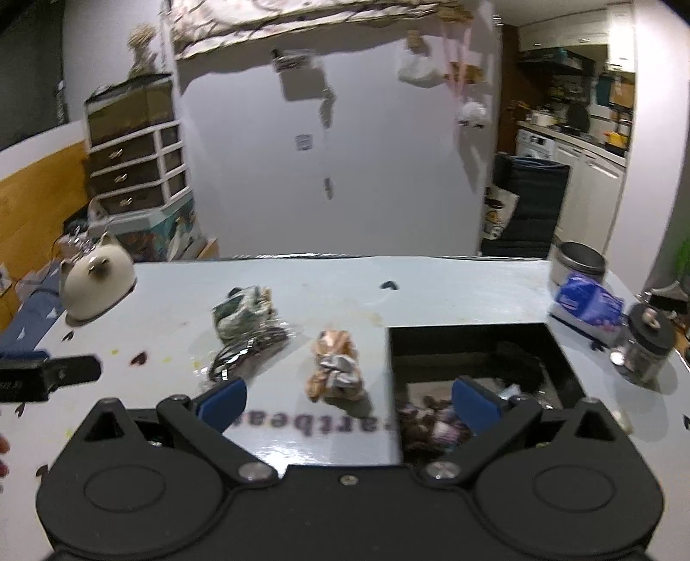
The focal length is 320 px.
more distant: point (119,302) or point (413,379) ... Point (119,302)
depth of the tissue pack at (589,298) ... 0.395 metres
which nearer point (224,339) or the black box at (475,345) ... The black box at (475,345)
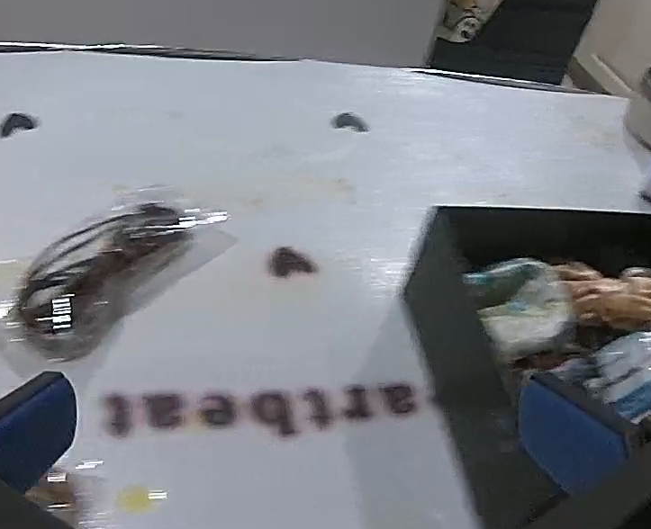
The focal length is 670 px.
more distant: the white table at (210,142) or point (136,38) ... Point (136,38)
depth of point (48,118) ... 0.458 metres
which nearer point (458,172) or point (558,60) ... Point (458,172)
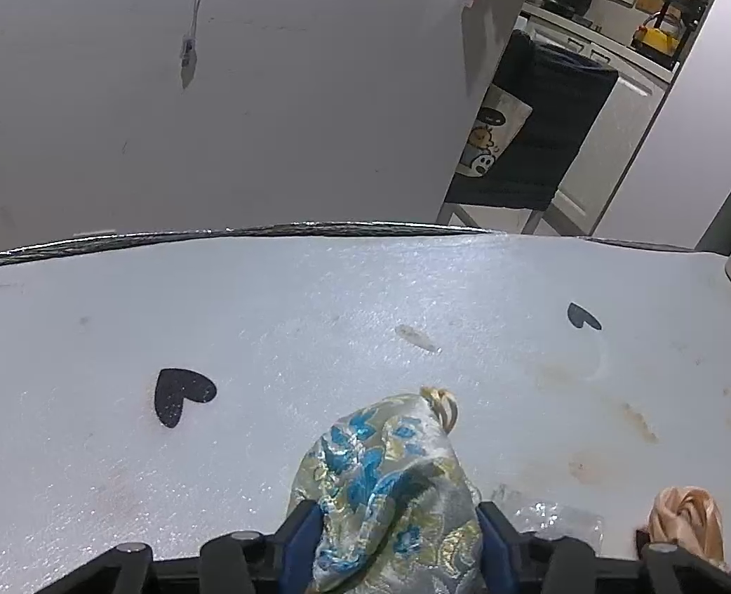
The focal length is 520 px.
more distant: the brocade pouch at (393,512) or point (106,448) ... Point (106,448)
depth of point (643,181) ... 1.800 metres
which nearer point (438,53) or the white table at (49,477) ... The white table at (49,477)
